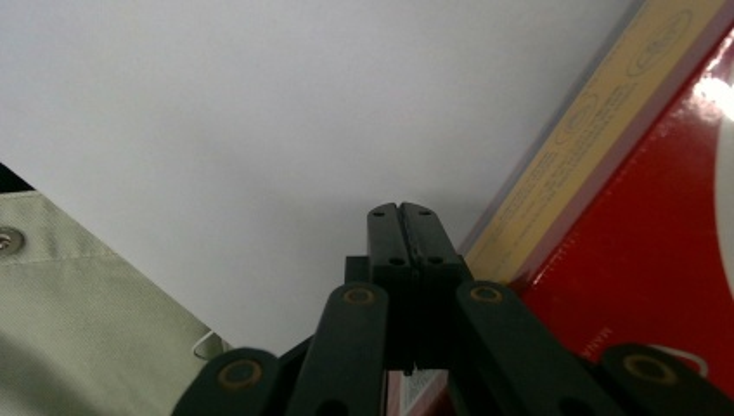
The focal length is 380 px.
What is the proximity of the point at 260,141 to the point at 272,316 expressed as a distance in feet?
0.27

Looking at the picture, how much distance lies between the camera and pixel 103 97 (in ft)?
0.51

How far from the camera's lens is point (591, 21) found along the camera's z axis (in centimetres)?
13.3

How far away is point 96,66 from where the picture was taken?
0.494ft

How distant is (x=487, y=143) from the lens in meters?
0.15

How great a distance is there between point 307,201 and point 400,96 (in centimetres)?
5.8

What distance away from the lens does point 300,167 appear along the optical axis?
0.515ft

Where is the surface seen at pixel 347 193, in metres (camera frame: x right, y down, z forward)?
(-0.008, -0.006, 0.159)

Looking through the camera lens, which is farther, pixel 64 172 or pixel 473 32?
pixel 64 172

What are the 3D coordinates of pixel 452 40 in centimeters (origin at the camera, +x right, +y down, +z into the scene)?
(3.2, -6.2, 13.9)

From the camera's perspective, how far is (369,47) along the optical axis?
0.14m

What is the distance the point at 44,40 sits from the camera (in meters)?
0.15

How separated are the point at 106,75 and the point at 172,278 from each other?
3.61 inches

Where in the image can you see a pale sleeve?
(78, 295)

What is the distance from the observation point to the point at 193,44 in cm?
14.6
